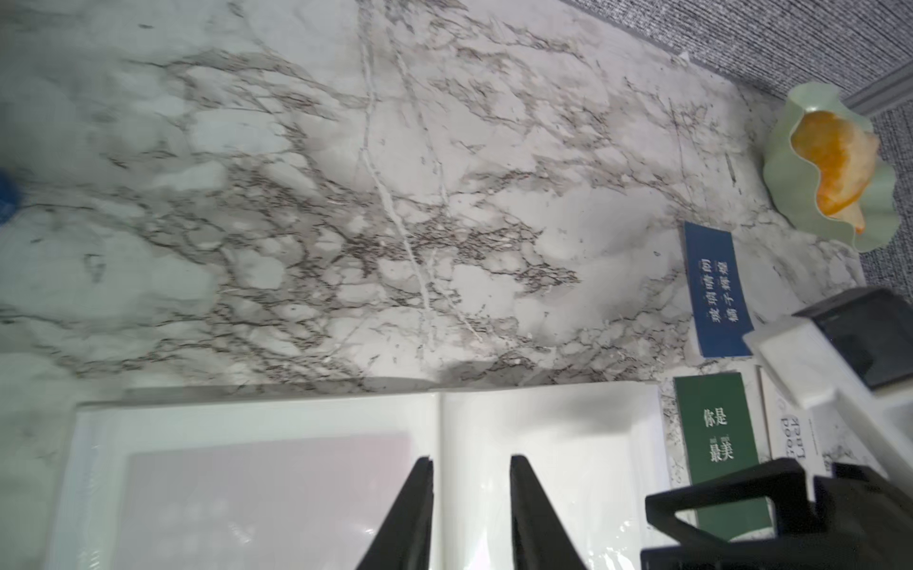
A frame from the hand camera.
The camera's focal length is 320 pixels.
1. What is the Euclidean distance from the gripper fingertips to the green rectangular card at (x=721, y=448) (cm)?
34.3
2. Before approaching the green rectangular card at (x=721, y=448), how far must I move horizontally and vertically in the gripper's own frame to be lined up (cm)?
right by 24.9, down by 18.2
